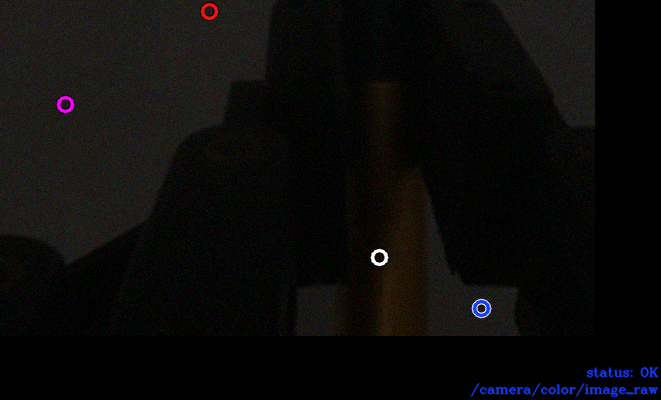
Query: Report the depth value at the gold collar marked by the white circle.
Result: 105 millimeters
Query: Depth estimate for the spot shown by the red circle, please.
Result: 153 millimeters
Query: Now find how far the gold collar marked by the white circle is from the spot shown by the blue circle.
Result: 70 millimeters
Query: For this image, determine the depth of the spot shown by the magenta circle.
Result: 151 millimeters
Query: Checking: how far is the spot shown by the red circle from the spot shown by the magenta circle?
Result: 37 millimeters
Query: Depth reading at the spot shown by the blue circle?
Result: 165 millimeters
